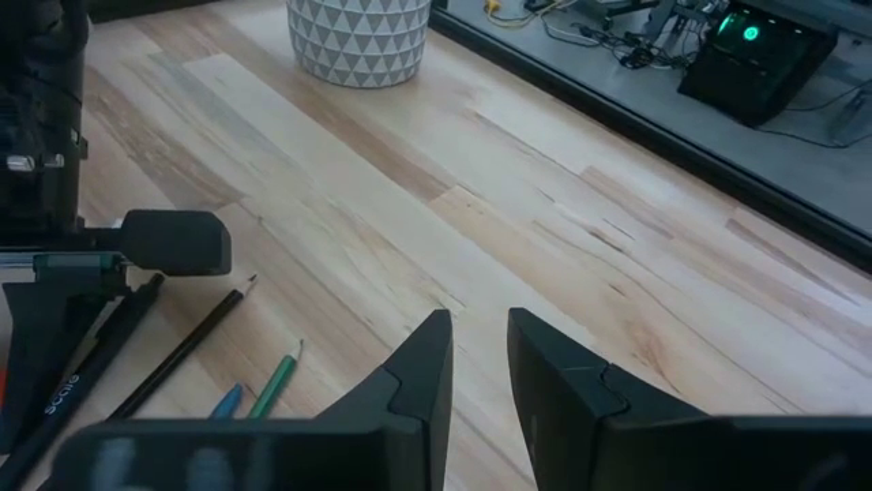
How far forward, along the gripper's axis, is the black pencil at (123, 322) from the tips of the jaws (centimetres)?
10.5 centimetres or so.
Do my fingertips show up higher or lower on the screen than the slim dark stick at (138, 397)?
In the shot, the fingertips appear higher than the slim dark stick at (138, 397).
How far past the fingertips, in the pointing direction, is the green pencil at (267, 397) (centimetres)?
The green pencil at (267, 397): 8.1 centimetres.
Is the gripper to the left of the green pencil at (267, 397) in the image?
no
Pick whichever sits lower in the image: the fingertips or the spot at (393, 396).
The spot at (393, 396) is lower in the image.
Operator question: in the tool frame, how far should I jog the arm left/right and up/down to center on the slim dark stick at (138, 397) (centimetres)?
The gripper should go 15.3 centimetres left and 8.5 centimetres down.
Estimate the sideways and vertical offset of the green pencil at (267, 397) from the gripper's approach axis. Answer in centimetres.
To line the gripper up with the green pencil at (267, 397) in its own frame, it should move 9.4 centimetres left and 9.0 centimetres down.
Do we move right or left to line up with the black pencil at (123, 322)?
My answer: left.
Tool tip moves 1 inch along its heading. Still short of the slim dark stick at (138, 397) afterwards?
yes
